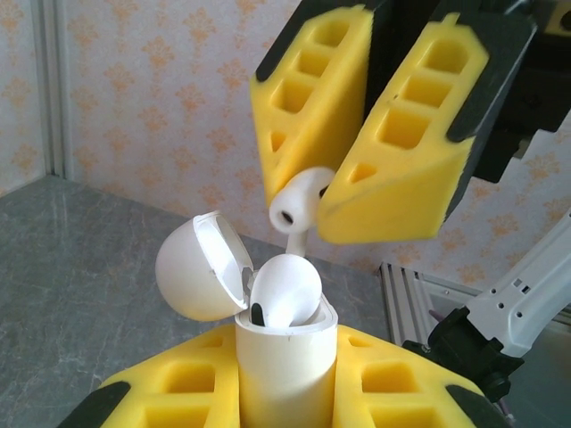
Of the surface at (404, 146) and the surface at (94, 101), which sits deeper in the scene?
The surface at (94, 101).
Say the depth of the surface at (85, 160).
About 0.746m.
From where this photo was taken, how far away is the surface at (181, 154)?
About 0.705m.
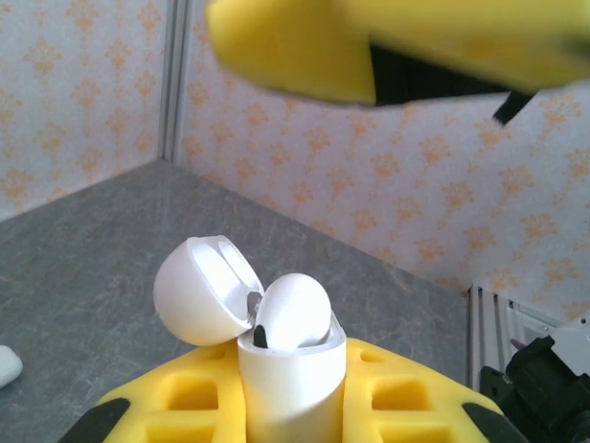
Of the surface at (293, 378) and the surface at (170, 86), which sits deeper in the scene?
The surface at (170, 86).
Say the depth of the surface at (518, 383).
About 0.407m.
From where this photo was taken, how far away is the surface at (316, 383)?
About 0.065m.
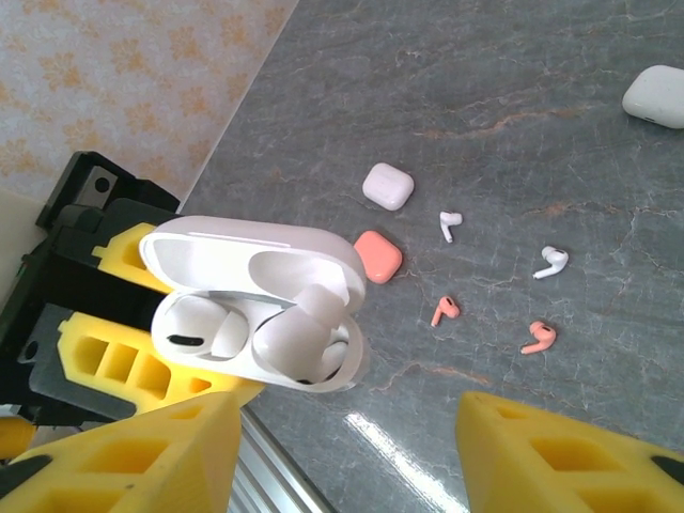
Of the surface at (150, 253) and the surface at (121, 83), which sits deeper in the scene?
The surface at (121, 83).
Say the depth of the surface at (640, 407).
About 0.306m.
From where this photo was taken, how far away is the surface at (211, 109)?
About 0.772m.
